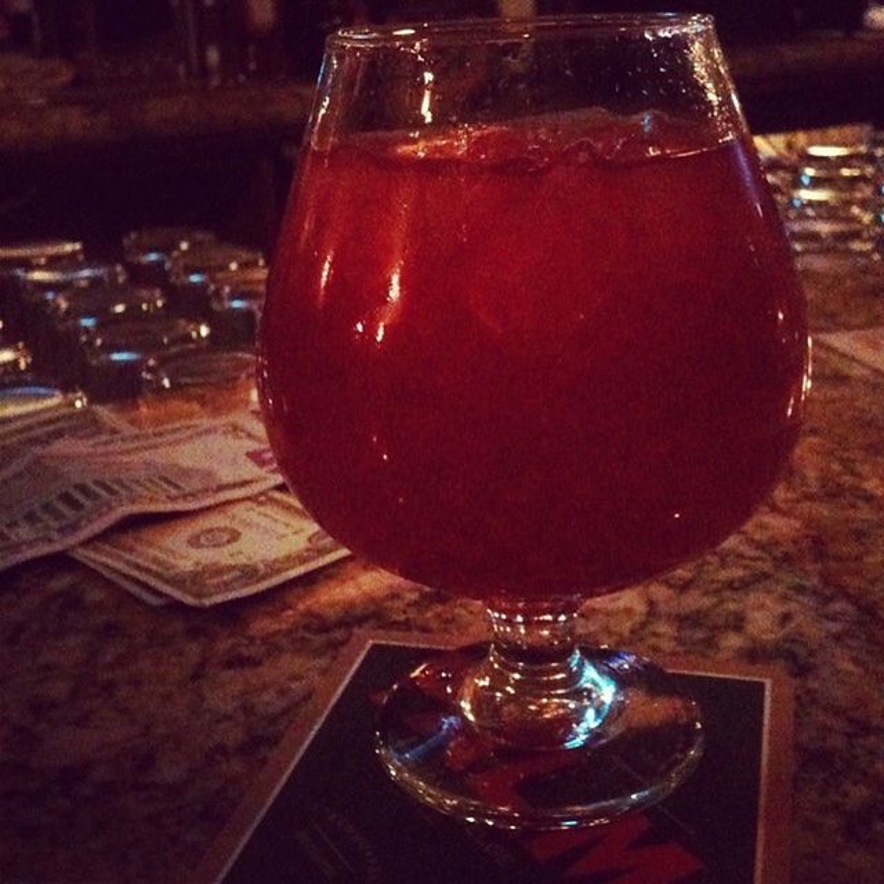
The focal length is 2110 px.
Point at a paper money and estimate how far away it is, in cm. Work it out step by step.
Position in the image: (214, 550)
Endpoints: (76, 558), (339, 544)
Size in the image = sqrt((339 - 76)**2 + (558 - 544)**2) = 263 px
True size ~ 6.3 cm
Depth = focal length * true size / size in the image = 2110 * 6.3 / 263 = 50.5 cm
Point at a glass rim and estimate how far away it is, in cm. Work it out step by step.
Position in the image: (520, 29)
Endpoints: (329, 37), (713, 18)
Size in the image = sqrt((713 - 329)**2 + (37 - 18)**2) = 384 px
True size ~ 7.2 cm
Depth = focal length * true size / size in the image = 2110 * 7.2 / 384 = 39.6 cm
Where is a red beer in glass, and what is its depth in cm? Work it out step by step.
Position in the image: (535, 369)
Endpoints: (524, 26), (540, 822)
Size in the image = sqrt((540 - 524)**2 + (822 - 26)**2) = 796 px
True size ~ 14.7 cm
Depth = focal length * true size / size in the image = 2110 * 14.7 / 796 = 39.0 cm
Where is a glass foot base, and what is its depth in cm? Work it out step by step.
Position in the image: (539, 775)
Endpoints: (376, 747), (702, 745)
Size in the image = sqrt((702 - 376)**2 + (747 - 745)**2) = 326 px
True size ~ 6.4 cm
Depth = focal length * true size / size in the image = 2110 * 6.4 / 326 = 41.4 cm
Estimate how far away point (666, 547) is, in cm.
39.3
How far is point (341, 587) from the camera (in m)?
0.49
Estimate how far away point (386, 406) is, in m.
0.38
